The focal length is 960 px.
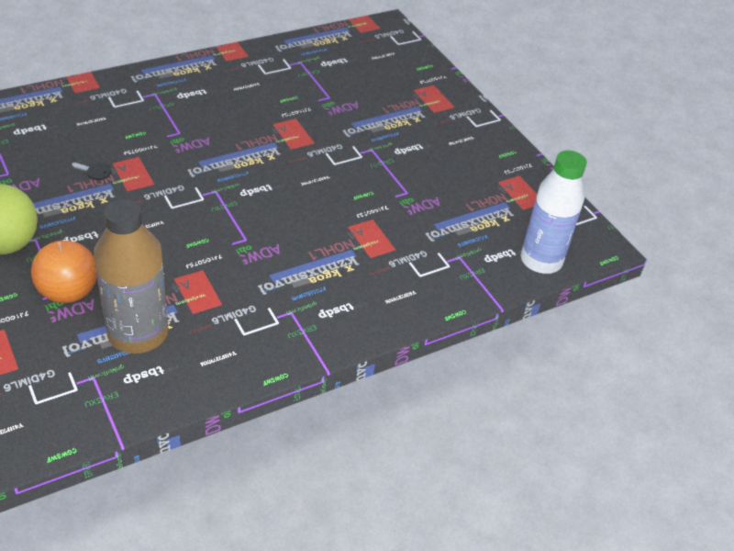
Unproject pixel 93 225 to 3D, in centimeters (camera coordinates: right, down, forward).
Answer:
(-28.9, -5.3, 100.9)

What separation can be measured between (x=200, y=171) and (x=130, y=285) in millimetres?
286

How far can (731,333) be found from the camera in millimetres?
1998

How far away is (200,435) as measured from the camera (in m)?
0.865

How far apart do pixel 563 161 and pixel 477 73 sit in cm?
172.8

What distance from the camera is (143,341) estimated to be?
88.5cm

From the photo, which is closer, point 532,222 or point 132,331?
point 132,331

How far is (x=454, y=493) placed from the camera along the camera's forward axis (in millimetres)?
1669

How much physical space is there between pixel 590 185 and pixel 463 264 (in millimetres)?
1376

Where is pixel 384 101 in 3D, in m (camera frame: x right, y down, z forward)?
(0.023, -0.220, 1.212)

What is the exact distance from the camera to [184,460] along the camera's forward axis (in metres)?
1.669

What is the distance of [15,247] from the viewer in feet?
3.105

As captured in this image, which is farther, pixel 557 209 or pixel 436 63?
pixel 436 63

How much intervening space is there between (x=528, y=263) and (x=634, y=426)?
905 mm

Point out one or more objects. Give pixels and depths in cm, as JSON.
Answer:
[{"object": "bottle", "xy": [555, 214], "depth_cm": 95.9}, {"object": "key", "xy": [95, 170], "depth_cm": 106.6}]

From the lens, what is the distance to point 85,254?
0.911 metres

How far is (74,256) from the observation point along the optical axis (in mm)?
901

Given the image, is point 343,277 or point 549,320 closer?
point 343,277
